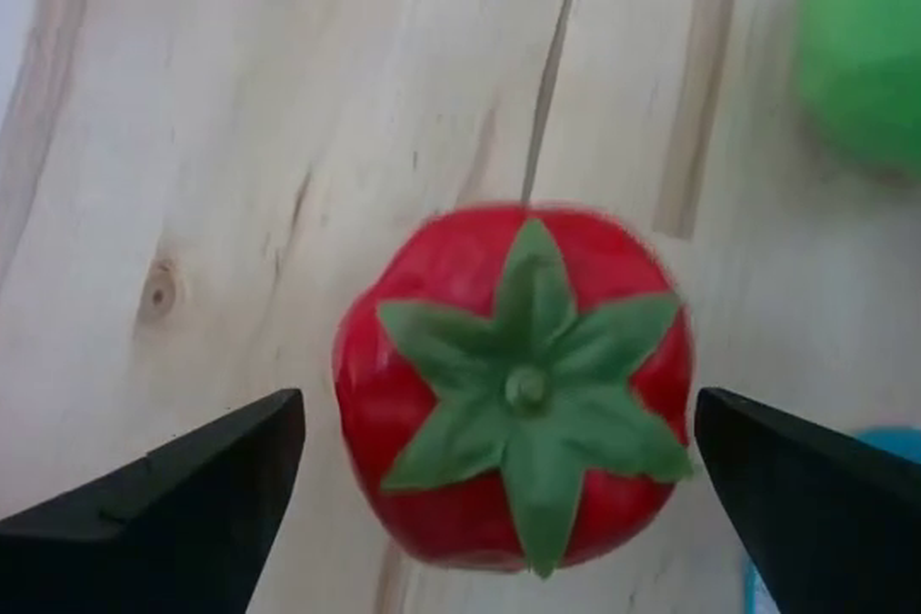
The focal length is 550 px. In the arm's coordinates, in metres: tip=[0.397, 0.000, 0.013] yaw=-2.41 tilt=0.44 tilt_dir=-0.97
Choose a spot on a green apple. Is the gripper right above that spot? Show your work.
Green apple: at (903, 77)
Spot straight below the gripper: (504, 408)
Error right in the picture ≈ 0.076 m
Error up in the picture ≈ 0.064 m
Picture right, in the arm's axes = (cos(yaw), sin(yaw)) = (cos(-2.41), sin(-2.41)) = (-0.744, -0.668)
Picture up, in the arm's axes = (-sin(yaw), cos(yaw)) = (0.668, -0.744)
Move = error right × picture right + error up × picture up = 0.076 × (-0.744, -0.668) + 0.064 × (0.668, -0.744) = (-0.014, -0.098) m
Goal = tip + move = (0.397, 0.000) + (-0.014, -0.098) = (0.383, -0.098) m
Length of the move = √((-0.014)² + (-0.098)²) = 0.099 m
Lined up (within 0.02 m)? 0.099 ≥ 0.02, so no
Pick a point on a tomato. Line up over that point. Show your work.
Tomato: at (512, 391)
Spot straight below the gripper: (504, 408)
Error right in the picture ≈ -0.004 m
Error up in the picture ≈ 0.005 m
Picture right, in the arm's axes = (cos(yaw), sin(yaw)) = (cos(-2.41), sin(-2.41)) = (-0.744, -0.668)
Picture up, in the arm's axes = (-sin(yaw), cos(yaw)) = (0.668, -0.744)
Move = error right × picture right + error up × picture up = -0.004 × (-0.744, -0.668) + 0.005 × (0.668, -0.744) = (0.006, -0.001) m
Goal = tip + move = (0.397, 0.000) + (0.006, -0.001) = (0.403, -0.001) m
Length of the move = √(0.006² + (-0.001)²) = 0.006 m
Already lined up (within 0.02 m)? 0.006 < 0.02, so yes
